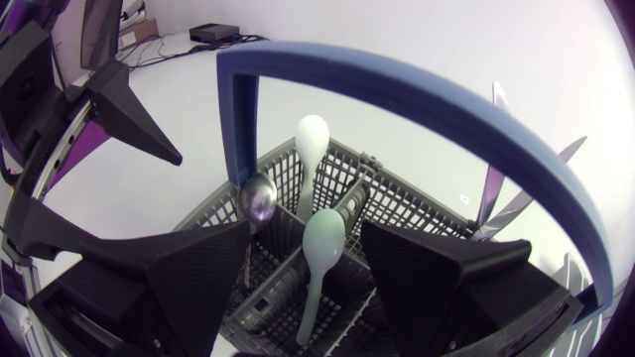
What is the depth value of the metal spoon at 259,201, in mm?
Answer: Looks like 136 mm.
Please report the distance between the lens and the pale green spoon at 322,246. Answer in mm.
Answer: Maybe 113 mm.
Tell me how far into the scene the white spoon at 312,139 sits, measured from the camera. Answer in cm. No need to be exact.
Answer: Depth: 17 cm.
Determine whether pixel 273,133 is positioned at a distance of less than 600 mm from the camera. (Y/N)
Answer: Y.
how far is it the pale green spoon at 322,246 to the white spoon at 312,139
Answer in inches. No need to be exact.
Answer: About 3 in apart.
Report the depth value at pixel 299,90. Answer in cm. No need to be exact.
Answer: Roughly 47 cm from the viewpoint.
